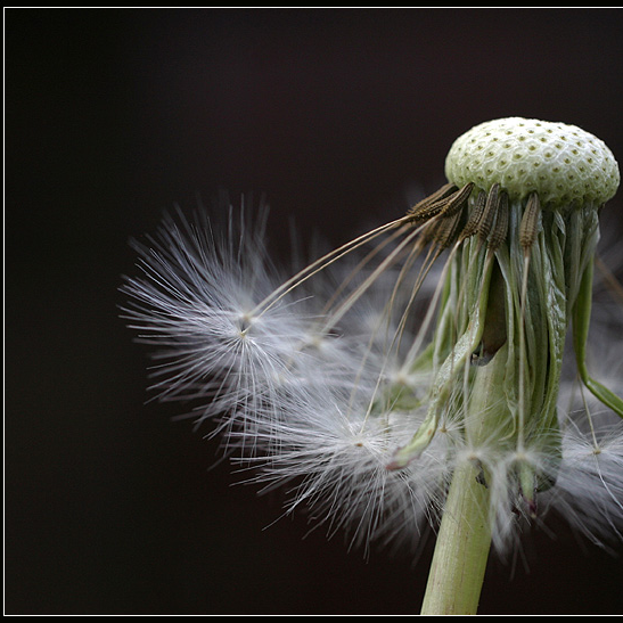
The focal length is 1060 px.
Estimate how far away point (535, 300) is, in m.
0.07
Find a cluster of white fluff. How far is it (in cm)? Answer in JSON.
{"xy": [368, 393], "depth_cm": 8.0}
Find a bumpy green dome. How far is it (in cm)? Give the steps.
Pixel: (535, 161)
Endpoints: (449, 152), (620, 174)
Span in pixels = sqrt((620 - 449)**2 + (174 - 152)**2) = 172 px
True span ~ 1.1 cm
Distance = focal length * true span / span in pixels = 1060 * 1.1 / 172 = 6.8 cm
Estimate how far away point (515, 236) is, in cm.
6.9
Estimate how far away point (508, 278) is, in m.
0.07
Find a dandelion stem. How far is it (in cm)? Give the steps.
Pixel: (467, 506)
Endpoints: (449, 613), (499, 349)
Span in pixels = sqrt((499 - 449)**2 + (613 - 349)**2) = 269 px
True span ~ 1.8 cm
Distance = focal length * true span / span in pixels = 1060 * 1.8 / 269 = 7.1 cm
